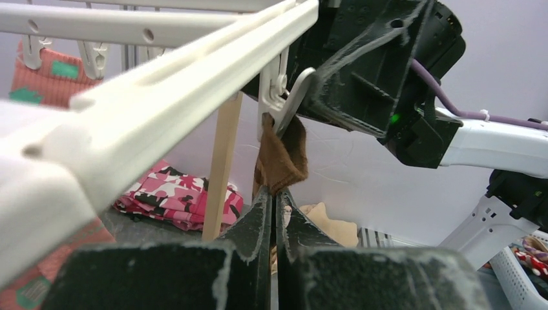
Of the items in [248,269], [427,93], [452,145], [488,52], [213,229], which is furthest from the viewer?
[488,52]

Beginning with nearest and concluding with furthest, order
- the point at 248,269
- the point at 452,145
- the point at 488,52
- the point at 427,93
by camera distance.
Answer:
the point at 248,269 → the point at 427,93 → the point at 452,145 → the point at 488,52

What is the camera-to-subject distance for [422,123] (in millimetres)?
266

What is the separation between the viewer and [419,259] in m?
0.032

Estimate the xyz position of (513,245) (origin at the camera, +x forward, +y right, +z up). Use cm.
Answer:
(78.6, 66.8, -25.4)

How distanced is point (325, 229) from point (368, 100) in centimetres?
55.7

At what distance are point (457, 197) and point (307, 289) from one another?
85.0cm

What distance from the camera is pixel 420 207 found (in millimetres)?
767

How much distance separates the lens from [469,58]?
593 mm

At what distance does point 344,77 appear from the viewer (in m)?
0.137

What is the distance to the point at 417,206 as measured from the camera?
766 millimetres

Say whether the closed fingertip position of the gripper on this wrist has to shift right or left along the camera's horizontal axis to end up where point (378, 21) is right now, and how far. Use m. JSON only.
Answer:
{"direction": "right", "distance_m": 0.062}

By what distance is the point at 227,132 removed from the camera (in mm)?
338

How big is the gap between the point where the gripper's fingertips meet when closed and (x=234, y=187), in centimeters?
70.5

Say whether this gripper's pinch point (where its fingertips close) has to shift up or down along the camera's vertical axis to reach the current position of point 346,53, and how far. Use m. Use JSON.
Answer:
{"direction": "up", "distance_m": 0.069}

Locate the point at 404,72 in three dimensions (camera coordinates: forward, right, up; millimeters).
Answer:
(169, 76, 51)

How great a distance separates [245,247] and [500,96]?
75.4 centimetres

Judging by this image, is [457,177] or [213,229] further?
[457,177]

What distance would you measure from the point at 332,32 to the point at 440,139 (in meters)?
0.163

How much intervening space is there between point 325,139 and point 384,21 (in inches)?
22.53

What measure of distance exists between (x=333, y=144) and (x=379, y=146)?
0.376 feet

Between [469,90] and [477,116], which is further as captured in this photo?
[469,90]

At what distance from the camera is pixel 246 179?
828 mm

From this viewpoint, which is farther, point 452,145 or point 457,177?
point 457,177

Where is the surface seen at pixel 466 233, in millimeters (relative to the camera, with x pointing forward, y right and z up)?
(431, 294, -121)

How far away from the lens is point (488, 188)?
415 mm

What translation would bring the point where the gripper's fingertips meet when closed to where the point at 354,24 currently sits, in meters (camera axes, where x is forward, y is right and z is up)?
(0.045, 0.055, 0.110)
